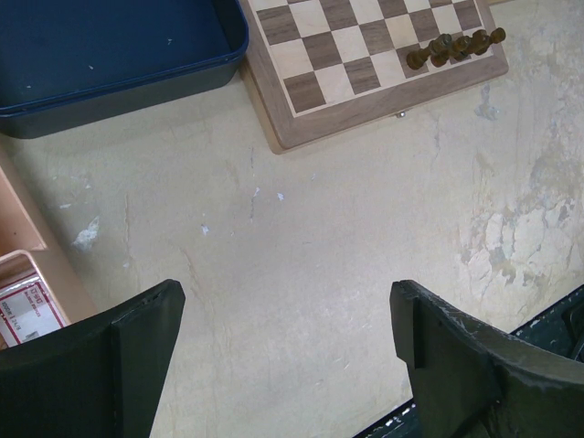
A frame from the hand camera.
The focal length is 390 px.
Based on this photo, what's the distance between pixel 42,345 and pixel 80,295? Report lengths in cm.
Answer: About 21.2 cm.
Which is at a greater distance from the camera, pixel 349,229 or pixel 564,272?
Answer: Pixel 564,272.
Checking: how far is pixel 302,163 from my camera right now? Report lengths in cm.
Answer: About 35.8 cm.
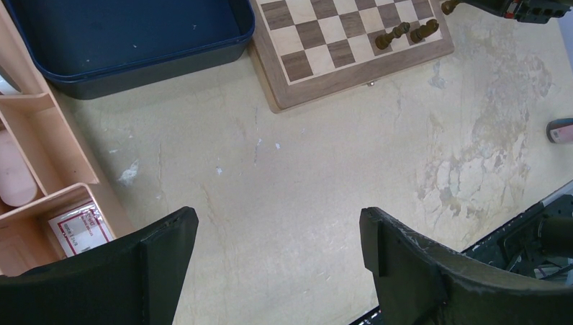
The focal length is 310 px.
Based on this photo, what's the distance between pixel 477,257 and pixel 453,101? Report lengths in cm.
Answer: About 23.6 cm.
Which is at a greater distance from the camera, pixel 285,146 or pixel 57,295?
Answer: Pixel 285,146.
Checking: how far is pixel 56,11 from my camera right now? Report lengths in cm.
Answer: About 29.1 cm.
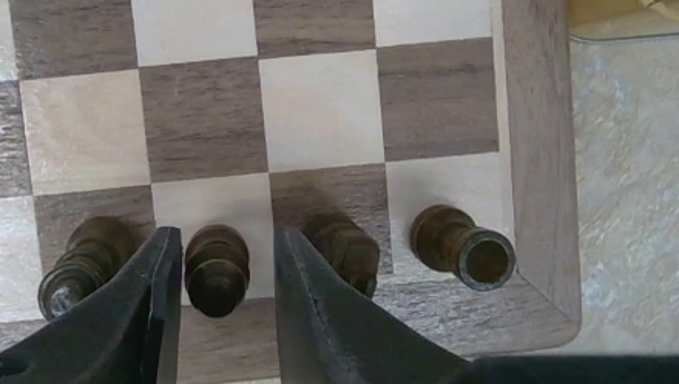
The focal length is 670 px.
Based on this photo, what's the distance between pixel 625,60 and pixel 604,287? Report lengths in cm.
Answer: About 7.0 cm.
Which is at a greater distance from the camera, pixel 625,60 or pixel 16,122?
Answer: Pixel 625,60.
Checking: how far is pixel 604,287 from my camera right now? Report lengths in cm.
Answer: About 22.3 cm.
